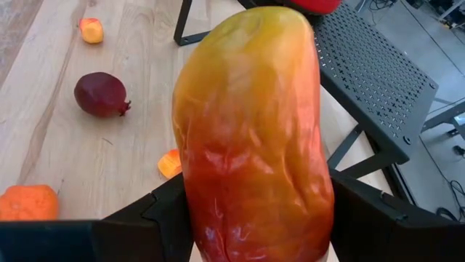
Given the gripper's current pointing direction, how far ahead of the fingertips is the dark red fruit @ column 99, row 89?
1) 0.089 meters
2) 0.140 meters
2
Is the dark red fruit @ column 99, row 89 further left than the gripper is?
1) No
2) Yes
2
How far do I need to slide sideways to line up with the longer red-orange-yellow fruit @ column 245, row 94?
0.007 meters left
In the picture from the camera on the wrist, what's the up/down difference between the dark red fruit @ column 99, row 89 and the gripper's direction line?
0.013 meters up
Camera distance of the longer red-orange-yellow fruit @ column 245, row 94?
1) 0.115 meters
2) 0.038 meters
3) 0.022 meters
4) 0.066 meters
4
